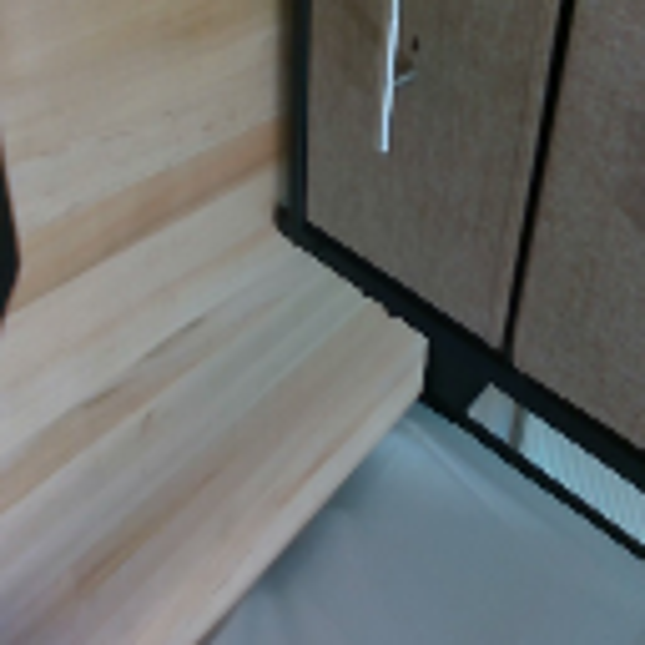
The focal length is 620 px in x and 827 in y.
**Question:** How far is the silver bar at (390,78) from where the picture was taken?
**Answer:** 45.6 centimetres.

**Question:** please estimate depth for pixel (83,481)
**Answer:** 49.3 centimetres.

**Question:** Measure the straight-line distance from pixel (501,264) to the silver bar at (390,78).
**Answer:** 12.9 centimetres.

